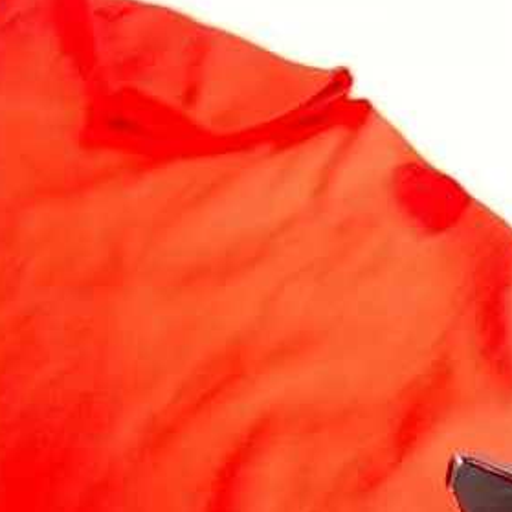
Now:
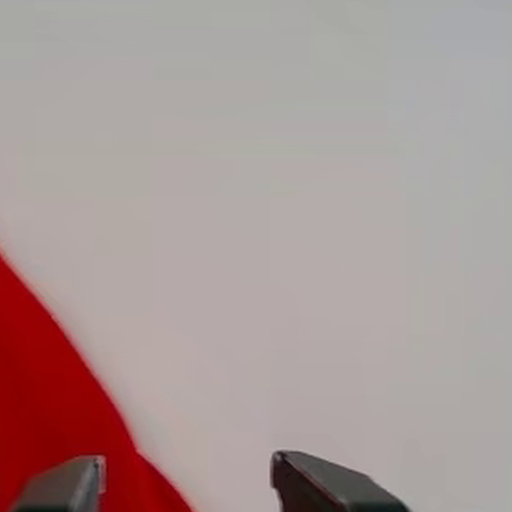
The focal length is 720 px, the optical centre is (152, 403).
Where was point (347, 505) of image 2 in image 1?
on the gripper
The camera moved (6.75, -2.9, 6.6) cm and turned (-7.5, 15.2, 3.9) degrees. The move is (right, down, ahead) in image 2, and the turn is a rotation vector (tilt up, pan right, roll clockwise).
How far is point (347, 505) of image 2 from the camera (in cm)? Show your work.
In image 1: it moves with the camera, so can't triangulate
Depth ~ 7.3 cm
